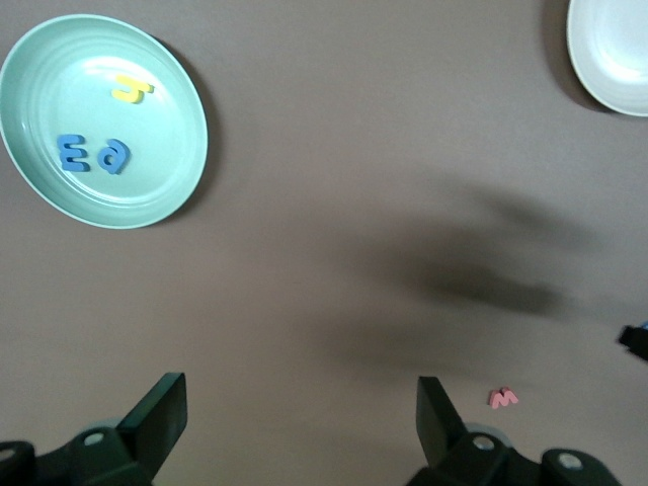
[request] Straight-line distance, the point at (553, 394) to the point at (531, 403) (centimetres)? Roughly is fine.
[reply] 3 cm.
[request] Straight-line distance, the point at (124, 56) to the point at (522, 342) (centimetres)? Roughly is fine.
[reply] 56 cm.
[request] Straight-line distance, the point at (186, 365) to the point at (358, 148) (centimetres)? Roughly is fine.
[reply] 34 cm.
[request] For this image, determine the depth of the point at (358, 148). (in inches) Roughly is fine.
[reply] 16 in.
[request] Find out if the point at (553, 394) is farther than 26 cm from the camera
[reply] Yes.
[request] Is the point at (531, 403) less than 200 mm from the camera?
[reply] No.
